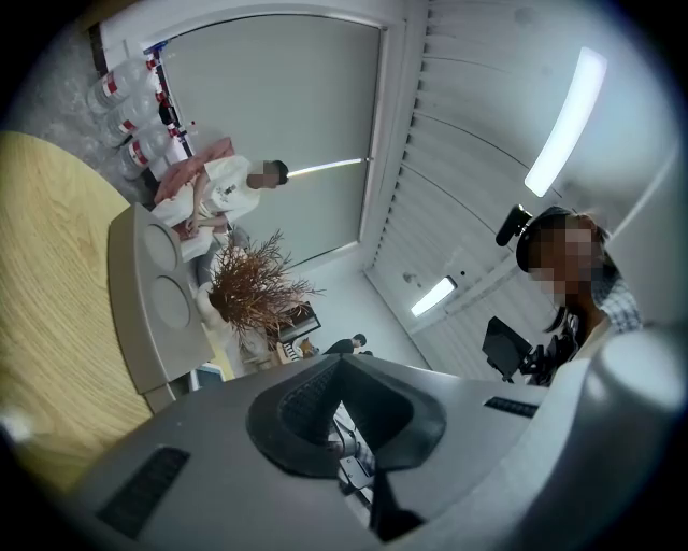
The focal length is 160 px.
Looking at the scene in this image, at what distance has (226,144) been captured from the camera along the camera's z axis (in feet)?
3.409

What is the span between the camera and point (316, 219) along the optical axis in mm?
2521

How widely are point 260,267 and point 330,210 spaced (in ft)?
8.121

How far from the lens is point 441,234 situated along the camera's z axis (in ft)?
6.478

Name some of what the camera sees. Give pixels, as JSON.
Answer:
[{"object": "container", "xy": [145, 292]}]

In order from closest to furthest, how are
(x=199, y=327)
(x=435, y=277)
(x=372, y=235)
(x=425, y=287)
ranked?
(x=199, y=327) → (x=435, y=277) → (x=425, y=287) → (x=372, y=235)

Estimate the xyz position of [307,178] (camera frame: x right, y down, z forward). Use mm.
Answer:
(-418, -1278, 1911)

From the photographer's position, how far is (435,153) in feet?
4.894

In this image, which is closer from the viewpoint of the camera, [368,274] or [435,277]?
[435,277]

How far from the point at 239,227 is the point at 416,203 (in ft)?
8.236

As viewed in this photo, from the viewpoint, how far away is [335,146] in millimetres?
1733

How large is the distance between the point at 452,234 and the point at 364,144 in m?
1.673

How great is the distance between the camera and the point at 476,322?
6.149ft

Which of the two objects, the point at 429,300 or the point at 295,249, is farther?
the point at 295,249

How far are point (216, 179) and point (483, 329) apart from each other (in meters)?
3.336

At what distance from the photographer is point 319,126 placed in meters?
1.441

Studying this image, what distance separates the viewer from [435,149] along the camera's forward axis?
145.9 cm

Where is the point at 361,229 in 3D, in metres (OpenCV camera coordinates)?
(0.435, -0.937, 3.189)
